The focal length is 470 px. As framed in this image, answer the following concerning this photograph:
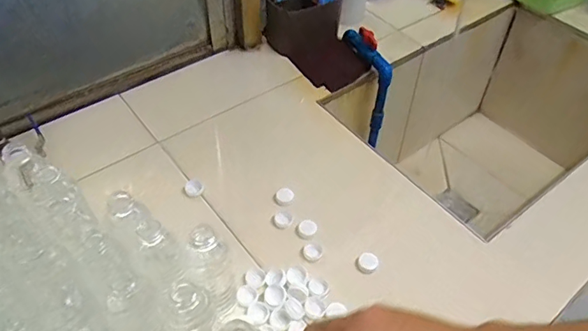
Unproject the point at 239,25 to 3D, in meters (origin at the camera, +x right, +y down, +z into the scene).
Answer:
(-0.116, -0.297, 1.003)

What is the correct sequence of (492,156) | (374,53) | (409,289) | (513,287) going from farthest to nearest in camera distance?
(492,156), (374,53), (409,289), (513,287)

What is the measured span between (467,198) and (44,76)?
1.119 m

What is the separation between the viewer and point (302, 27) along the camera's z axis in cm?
99.2

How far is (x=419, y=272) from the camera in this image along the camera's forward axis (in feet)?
2.673

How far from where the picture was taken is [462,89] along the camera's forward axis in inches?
61.56

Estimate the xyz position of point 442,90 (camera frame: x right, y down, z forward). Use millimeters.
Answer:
(487, -246, 1552)

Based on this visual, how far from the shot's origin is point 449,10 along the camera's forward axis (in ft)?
4.082

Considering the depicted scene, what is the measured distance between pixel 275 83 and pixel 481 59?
781 millimetres

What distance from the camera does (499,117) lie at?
167.0cm

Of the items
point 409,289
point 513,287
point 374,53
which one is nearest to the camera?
point 513,287

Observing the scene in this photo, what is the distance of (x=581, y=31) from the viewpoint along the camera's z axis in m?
1.233

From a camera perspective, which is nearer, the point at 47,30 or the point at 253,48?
the point at 47,30

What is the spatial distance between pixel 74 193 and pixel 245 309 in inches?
10.30

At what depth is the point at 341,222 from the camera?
88.6cm

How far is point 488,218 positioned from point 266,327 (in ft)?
3.021

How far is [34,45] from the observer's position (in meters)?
0.791

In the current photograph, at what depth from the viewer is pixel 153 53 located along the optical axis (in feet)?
3.063

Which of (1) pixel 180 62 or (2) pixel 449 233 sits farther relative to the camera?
(1) pixel 180 62

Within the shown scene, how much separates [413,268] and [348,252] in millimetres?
126

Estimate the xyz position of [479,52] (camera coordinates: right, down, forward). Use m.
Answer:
(0.581, -0.352, 1.475)

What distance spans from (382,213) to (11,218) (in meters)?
0.566

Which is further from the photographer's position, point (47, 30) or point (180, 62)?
point (180, 62)
